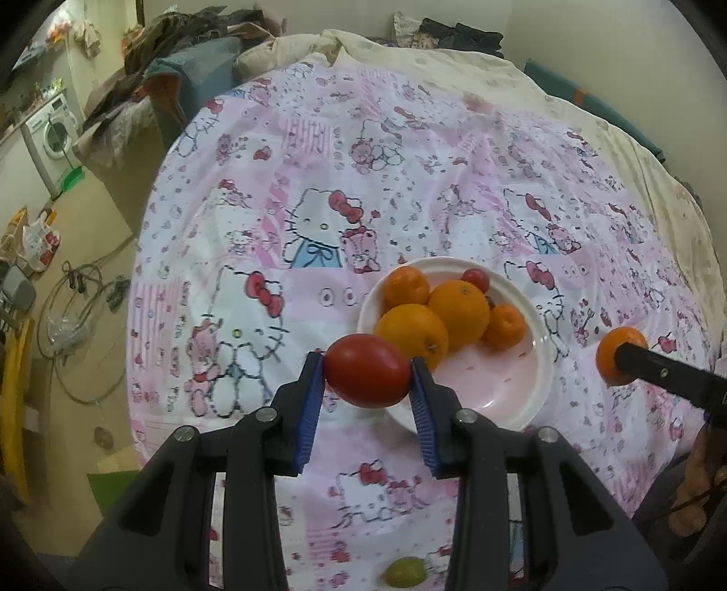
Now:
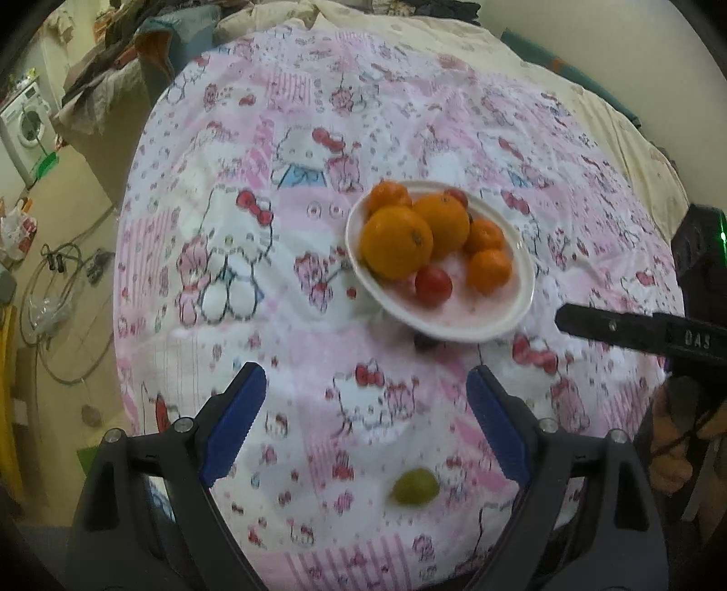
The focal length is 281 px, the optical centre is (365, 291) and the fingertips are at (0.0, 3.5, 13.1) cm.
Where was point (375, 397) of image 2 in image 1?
[377, 494]
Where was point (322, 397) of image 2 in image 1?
[326, 493]
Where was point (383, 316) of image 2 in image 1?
[390, 420]
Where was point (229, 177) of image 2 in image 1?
[239, 254]
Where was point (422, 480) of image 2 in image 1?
[412, 569]
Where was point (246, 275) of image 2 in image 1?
[255, 372]
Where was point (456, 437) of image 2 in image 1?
[451, 528]
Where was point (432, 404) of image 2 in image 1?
[431, 500]
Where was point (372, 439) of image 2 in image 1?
[370, 530]
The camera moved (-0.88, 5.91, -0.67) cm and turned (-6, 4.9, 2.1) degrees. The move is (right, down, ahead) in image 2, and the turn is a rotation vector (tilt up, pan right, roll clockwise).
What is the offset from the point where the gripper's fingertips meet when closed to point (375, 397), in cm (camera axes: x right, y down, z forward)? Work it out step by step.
In image 1: (377, 494)
Lens distortion: too large to triangulate
Depth by eye ≈ 20.1 cm
Right of the camera ≈ 0.8 cm
Down from the camera ≈ 7.9 cm
Offset = (right, down, depth) - fingertips = (0.8, 7.9, 20.1) - (0.0, 3.5, 13.1) = (0.8, 4.4, 7.0) cm
Would closing now pinch that exact spot? no
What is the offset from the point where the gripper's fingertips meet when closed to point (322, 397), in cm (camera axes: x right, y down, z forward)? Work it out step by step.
In image 1: (326, 493)
Lens distortion: too large to triangulate
Depth by eye ≈ 18.9 cm
Right of the camera ≈ -3.0 cm
Down from the camera ≈ 7.5 cm
Offset = (right, down, depth) - fingertips = (-3.0, 7.5, 18.9) - (0.0, 3.5, 13.1) = (-3.0, 4.0, 5.8) cm
Would closing now pinch that exact spot? no
